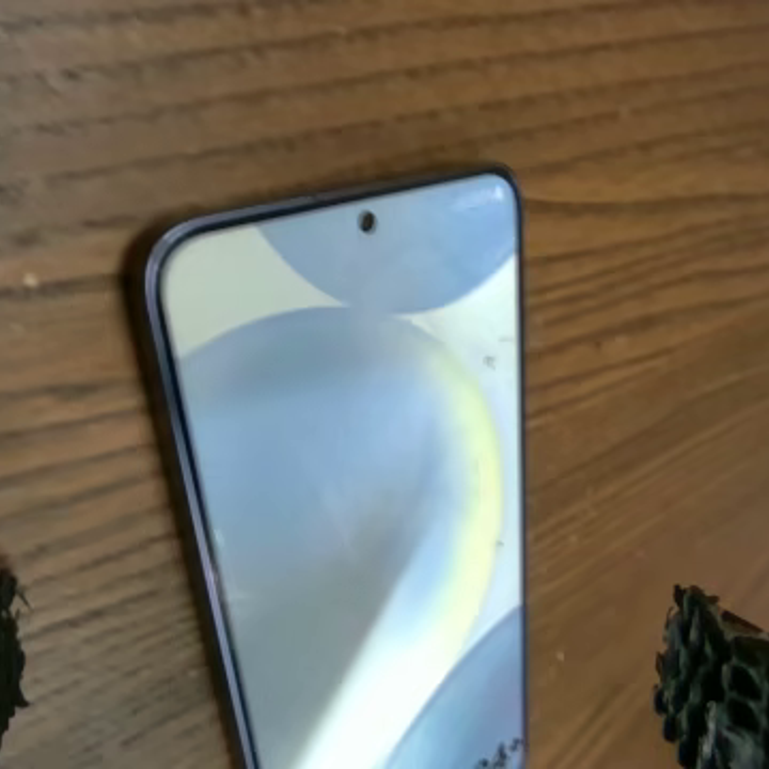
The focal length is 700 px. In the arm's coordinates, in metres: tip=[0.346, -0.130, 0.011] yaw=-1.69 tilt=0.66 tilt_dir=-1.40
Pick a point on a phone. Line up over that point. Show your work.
Phone: pixel (330, 319)
Where the gripper would land: (253, 561)
Error right in the image ≈ 0.015 m
Error up in the image ≈ 0.038 m
Image right, in the arm's axes = (cos(yaw), sin(yaw)) = (cos(-1.69), sin(-1.69)) = (-0.119, -0.993)
Image up, in the arm's axes = (-sin(yaw), cos(yaw)) = (0.993, -0.119)
Move = error right × image right + error up × image up = 0.015 × (-0.119, -0.993) + 0.038 × (0.993, -0.119) = (0.036, -0.019) m
Target = tip + move = (0.346, -0.130) + (0.036, -0.019) = (0.382, -0.149) m
Distance to move = √(0.036² + (-0.019)²) = 0.041 m
Lined up before the move (within 0.02 m)? 0.041 ≥ 0.02, so no
